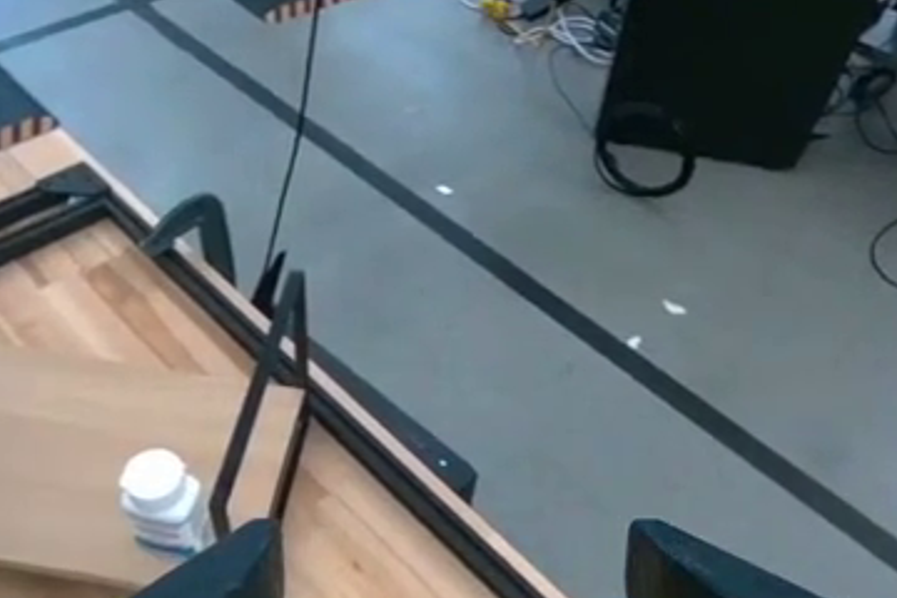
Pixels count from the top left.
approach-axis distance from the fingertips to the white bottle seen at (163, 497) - 377 mm
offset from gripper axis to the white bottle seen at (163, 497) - 156 mm left, 183 mm down
